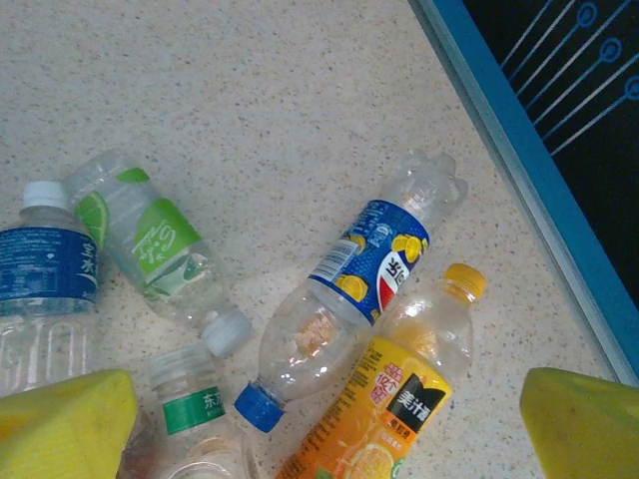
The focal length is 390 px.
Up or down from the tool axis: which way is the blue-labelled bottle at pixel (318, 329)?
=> down
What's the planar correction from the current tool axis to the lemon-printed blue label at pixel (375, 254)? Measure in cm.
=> right by 3.5 cm, down by 5.1 cm
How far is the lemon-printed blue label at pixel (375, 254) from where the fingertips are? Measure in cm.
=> roughly 17.5 cm
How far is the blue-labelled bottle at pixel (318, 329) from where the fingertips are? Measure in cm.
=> roughly 15.7 cm
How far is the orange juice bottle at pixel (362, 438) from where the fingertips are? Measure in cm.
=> roughly 15.7 cm
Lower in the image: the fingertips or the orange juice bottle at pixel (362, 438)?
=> the orange juice bottle at pixel (362, 438)
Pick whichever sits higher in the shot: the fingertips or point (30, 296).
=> point (30, 296)
